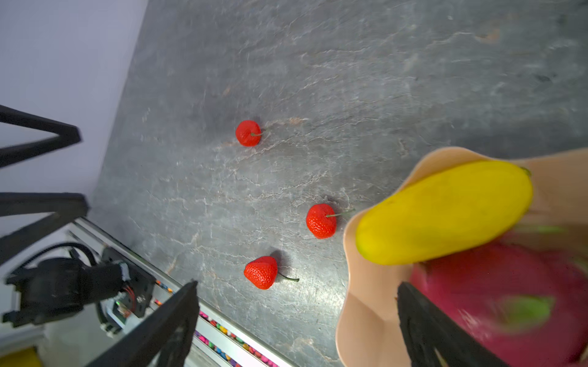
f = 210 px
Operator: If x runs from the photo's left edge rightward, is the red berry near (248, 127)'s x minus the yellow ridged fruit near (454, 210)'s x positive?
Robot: No
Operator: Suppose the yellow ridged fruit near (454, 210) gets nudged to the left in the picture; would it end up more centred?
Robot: Yes
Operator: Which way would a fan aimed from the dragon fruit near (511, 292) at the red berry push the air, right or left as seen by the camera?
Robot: Left
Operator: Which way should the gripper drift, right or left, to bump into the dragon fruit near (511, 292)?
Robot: Right
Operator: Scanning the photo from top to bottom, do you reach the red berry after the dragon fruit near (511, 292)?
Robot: No
